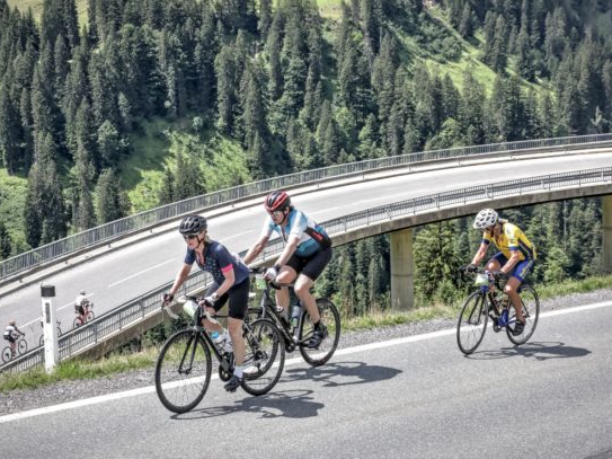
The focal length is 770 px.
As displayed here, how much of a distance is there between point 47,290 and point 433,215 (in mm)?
29083

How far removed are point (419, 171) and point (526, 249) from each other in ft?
151

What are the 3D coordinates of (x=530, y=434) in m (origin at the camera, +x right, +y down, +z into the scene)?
(2.17, 1.99, 7.52)

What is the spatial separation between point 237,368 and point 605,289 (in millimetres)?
8997

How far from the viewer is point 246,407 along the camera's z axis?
8232 mm

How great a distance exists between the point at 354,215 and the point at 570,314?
866 inches

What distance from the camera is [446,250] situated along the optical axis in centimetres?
6892

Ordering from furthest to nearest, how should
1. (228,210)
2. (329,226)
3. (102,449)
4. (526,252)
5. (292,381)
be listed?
(228,210) → (329,226) → (526,252) → (292,381) → (102,449)

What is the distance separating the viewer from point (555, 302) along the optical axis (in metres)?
13.5

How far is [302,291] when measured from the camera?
362 inches

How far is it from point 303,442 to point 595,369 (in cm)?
432

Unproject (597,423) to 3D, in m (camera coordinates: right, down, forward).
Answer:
(2.95, 1.96, 7.84)

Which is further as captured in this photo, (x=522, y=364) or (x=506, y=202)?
(x=506, y=202)

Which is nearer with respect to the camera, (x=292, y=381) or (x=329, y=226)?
(x=292, y=381)

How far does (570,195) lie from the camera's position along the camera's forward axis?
40.6m

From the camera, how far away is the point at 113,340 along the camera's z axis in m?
23.4

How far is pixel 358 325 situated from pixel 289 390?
3240 millimetres

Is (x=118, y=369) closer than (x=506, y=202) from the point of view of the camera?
Yes

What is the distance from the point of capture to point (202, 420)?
308 inches

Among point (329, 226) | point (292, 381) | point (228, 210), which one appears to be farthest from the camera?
point (228, 210)

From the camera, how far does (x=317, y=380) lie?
9.14m

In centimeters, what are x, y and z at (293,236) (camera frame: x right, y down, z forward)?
(-14, 8, 898)

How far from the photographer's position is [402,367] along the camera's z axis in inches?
380
